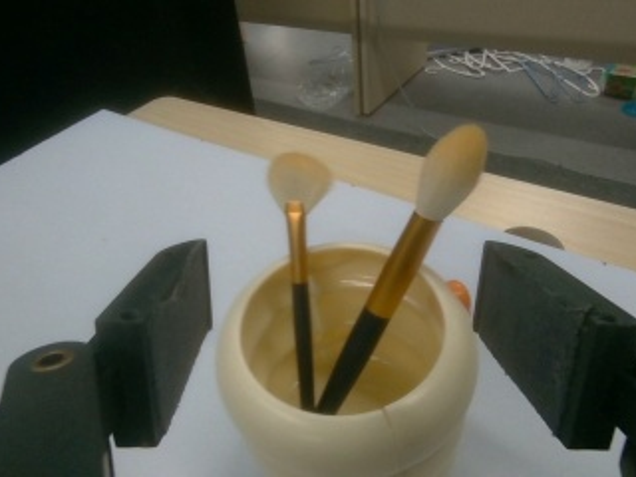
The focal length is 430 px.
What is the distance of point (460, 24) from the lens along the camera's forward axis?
140.8 centimetres

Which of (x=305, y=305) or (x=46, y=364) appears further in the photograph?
(x=305, y=305)

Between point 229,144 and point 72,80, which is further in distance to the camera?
point 72,80

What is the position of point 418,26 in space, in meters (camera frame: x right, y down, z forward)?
(0.341, -0.724, 1.482)

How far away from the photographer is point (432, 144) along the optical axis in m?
1.624

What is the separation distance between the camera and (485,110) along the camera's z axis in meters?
1.767

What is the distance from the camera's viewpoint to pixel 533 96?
1.807 meters

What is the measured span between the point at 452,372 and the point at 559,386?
79 mm

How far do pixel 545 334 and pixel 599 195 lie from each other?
1.511 metres

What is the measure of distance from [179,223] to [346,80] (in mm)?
1859

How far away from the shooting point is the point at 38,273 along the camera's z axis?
0.349 metres

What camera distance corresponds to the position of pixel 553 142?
1.566 meters

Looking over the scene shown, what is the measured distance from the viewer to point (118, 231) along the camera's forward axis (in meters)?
0.378

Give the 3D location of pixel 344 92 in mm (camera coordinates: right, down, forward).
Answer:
(121, -670, 1985)

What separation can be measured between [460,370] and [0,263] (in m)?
0.387

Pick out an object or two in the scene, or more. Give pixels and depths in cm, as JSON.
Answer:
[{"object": "cup", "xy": [350, 418], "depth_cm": 14.1}]

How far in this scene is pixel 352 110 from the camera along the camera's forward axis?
1.854 meters

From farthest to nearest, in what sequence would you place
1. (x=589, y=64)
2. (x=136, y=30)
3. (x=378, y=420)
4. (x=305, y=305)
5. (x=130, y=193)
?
(x=589, y=64)
(x=136, y=30)
(x=130, y=193)
(x=305, y=305)
(x=378, y=420)
